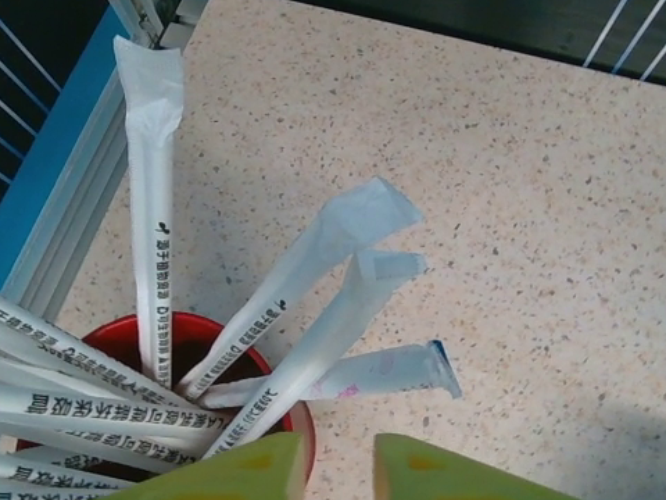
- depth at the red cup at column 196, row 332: 20.9 cm.
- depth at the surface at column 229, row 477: 7.3 cm.
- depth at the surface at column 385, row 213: 13.0 cm.
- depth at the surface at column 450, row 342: 30.0 cm.
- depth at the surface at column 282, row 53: 37.0 cm.
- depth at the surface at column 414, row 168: 33.6 cm.
